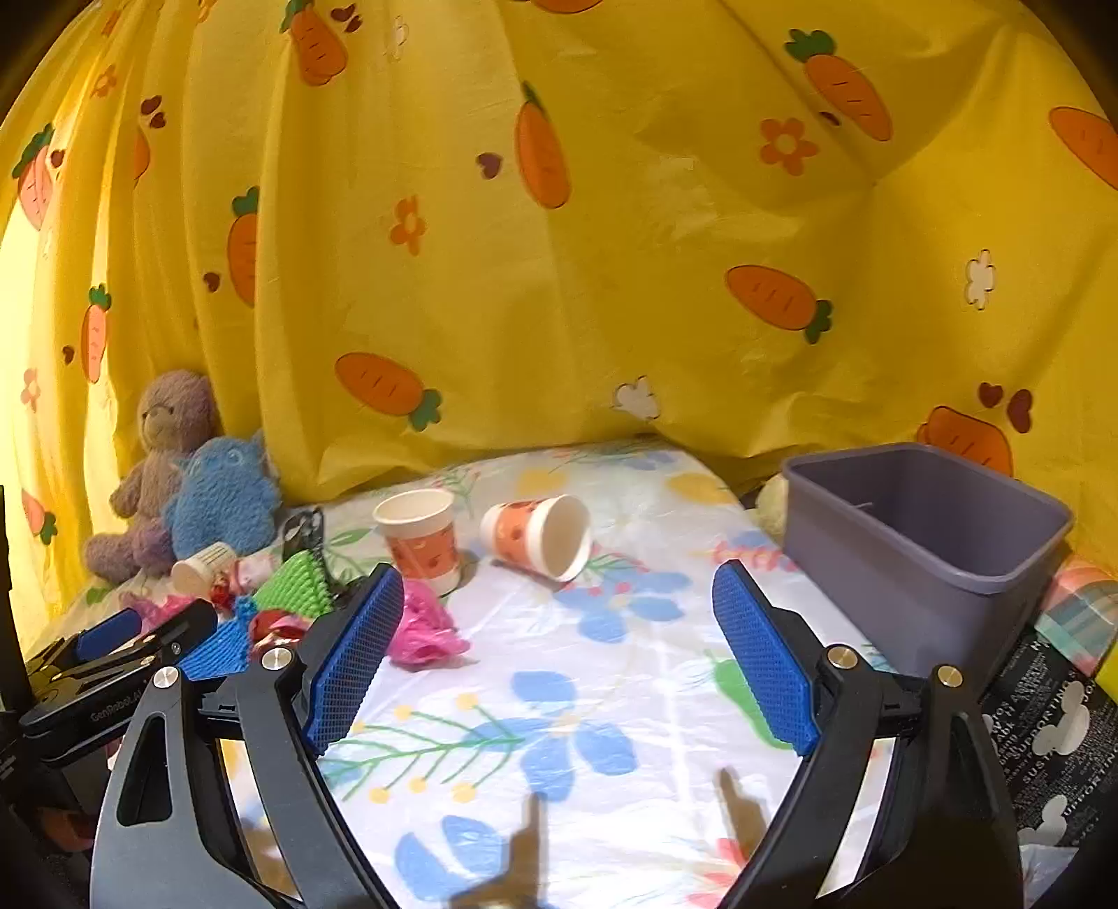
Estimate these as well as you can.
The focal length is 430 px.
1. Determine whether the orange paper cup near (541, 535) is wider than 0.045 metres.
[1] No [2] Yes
2
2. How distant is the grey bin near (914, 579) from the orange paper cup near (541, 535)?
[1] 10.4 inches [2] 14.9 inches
1
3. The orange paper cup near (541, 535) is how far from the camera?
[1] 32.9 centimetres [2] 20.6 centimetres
1
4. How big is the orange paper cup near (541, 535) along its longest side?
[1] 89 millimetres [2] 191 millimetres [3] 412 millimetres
1
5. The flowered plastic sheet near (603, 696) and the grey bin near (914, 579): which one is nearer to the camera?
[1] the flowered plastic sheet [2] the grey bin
2
